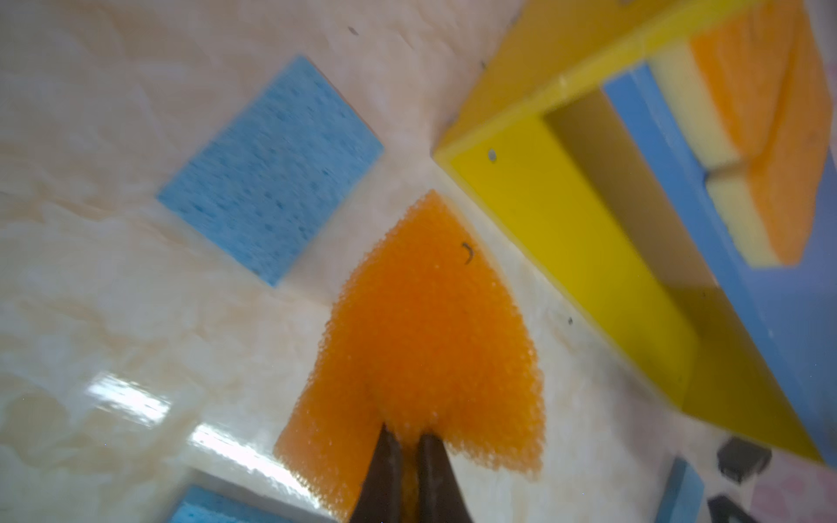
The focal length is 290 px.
[request] I want to know how far the blue sponge at (260, 189) is from the camera. Report lengths in cm. Say it as you would aloud.
[reply] eighteen centimetres
[request] In the real world, how long is the blue sponge at (260, 189)? Report lengths in cm. Say it as you would aloud.
[reply] twelve centimetres
